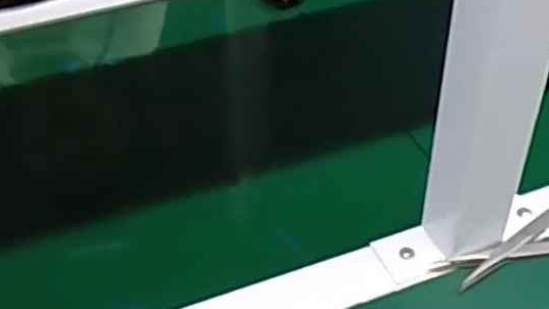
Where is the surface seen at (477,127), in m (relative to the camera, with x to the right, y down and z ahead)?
(0.113, -0.015, 0.396)

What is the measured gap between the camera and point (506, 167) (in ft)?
1.395

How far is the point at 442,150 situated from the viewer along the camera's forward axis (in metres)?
0.444

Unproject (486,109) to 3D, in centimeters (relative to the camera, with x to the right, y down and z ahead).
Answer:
(11.5, -2.4, 38.8)

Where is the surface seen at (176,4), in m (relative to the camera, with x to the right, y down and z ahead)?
(-0.173, -0.265, 1.255)

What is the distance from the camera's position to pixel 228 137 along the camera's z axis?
92.7 cm

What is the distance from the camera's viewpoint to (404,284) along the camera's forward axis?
0.464 m

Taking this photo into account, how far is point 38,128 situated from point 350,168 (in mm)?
470

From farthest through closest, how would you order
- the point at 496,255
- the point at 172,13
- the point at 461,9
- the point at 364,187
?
1. the point at 172,13
2. the point at 364,187
3. the point at 496,255
4. the point at 461,9

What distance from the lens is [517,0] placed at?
0.343 metres

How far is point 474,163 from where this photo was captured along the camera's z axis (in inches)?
16.29

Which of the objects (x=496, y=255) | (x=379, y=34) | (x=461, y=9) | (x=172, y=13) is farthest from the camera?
(x=172, y=13)

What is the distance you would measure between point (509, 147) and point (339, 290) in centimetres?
14.1

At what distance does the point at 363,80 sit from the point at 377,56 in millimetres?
35

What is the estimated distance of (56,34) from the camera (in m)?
0.890

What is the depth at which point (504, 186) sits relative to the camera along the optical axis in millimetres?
438

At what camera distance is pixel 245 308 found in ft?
1.498

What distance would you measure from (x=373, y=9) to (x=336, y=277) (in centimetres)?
38.0

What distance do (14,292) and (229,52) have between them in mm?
396

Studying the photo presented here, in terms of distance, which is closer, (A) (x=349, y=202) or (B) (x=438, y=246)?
(B) (x=438, y=246)

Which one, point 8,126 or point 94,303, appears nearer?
point 94,303

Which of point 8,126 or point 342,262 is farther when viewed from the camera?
point 8,126

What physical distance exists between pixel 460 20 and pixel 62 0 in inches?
20.88
